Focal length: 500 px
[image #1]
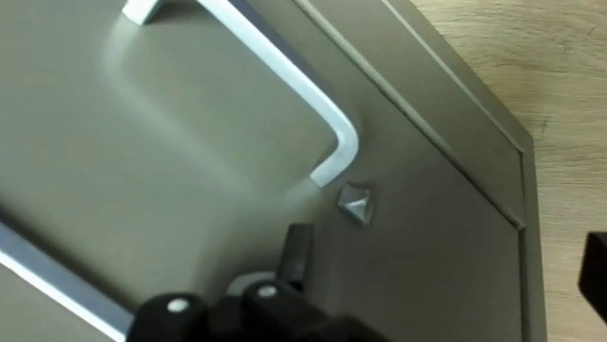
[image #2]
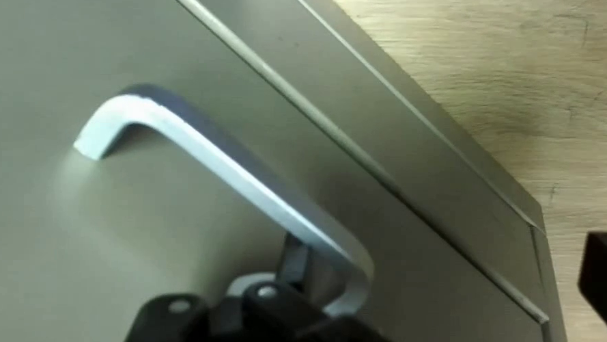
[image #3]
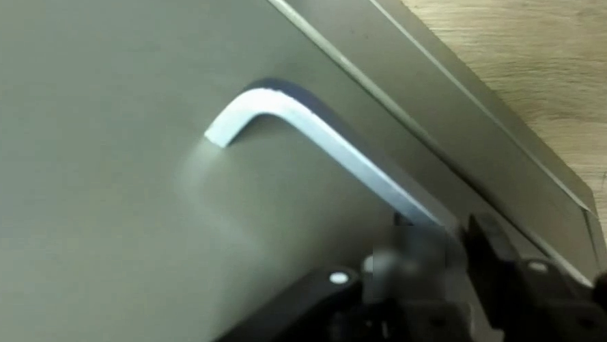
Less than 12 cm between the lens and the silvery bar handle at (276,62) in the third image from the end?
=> No.
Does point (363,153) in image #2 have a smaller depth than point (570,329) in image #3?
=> No.
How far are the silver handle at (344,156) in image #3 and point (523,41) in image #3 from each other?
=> 24.1 cm.
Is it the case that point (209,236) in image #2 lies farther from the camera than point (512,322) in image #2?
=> No.
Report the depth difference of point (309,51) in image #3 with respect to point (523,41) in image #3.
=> -10.2 cm.
